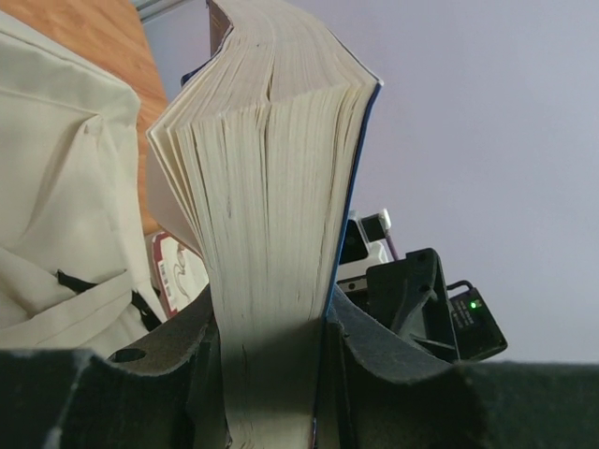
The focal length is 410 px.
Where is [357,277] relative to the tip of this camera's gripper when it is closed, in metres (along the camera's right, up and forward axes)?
(0.060, -0.027, 0.206)

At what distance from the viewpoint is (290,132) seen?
3.08 inches

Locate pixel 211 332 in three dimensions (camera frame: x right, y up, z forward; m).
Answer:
(-0.019, -0.024, 0.087)

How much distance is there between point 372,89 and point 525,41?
821 millimetres

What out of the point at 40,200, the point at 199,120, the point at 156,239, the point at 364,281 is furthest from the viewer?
the point at 156,239

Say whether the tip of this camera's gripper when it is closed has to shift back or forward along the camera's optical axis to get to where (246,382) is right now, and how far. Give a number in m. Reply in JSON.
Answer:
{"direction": "back", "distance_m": 0.048}

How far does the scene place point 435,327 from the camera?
29.0 centimetres

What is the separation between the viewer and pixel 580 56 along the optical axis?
72.9 centimetres

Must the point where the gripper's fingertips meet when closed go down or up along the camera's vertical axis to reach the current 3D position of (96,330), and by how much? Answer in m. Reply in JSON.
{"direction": "down", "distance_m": 0.070}

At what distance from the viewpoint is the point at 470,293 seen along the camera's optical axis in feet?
1.23

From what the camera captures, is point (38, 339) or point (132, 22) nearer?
point (38, 339)

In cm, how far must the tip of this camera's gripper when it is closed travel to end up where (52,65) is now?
23.7

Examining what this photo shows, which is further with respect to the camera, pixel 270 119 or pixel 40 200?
pixel 40 200

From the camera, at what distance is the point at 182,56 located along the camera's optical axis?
2.642 feet

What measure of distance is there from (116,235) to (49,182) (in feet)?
0.33

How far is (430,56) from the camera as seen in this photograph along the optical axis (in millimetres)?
756

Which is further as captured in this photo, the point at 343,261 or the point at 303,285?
the point at 343,261

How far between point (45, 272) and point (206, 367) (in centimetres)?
27.8

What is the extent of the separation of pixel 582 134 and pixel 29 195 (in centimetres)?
83.8

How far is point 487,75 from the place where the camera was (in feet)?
2.45

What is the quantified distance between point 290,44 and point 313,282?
0.06 meters

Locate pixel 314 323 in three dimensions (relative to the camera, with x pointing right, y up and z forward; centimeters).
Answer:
(0.4, -2.4, 9.8)

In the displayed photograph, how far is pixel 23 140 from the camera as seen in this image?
10.57 inches

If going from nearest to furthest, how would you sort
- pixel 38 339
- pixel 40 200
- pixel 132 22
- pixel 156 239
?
pixel 38 339, pixel 40 200, pixel 156 239, pixel 132 22

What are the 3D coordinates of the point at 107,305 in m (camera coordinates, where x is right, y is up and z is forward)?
(-0.169, -0.071, 0.345)

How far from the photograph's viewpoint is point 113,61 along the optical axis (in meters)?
0.58

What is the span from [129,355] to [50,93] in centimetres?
28.7
